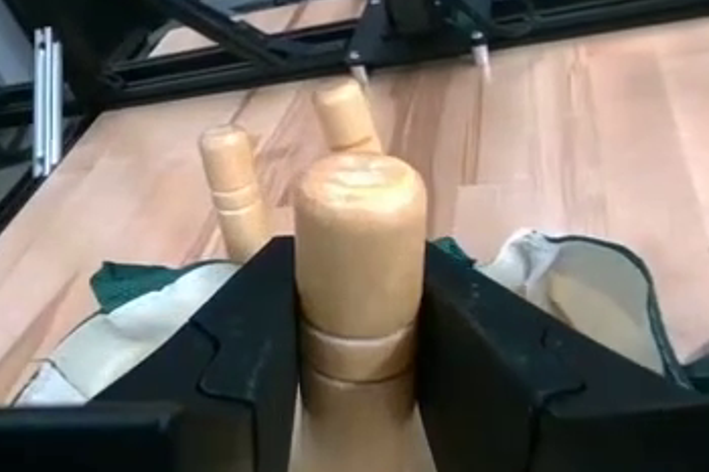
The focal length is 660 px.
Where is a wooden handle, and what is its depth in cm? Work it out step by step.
Location: (339, 98)
Edge pixels: (323, 128), (370, 113)
Span in pixels = sqrt((370 - 323)^2 + (128 - 113)^2) = 49 px
Physical span: about 1.6 cm
Depth = focal length * physical span / span in pixels = 660 * 1.6 / 49 = 21.6 cm
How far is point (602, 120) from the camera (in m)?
0.443
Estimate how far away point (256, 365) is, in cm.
6.4
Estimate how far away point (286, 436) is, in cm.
8.3
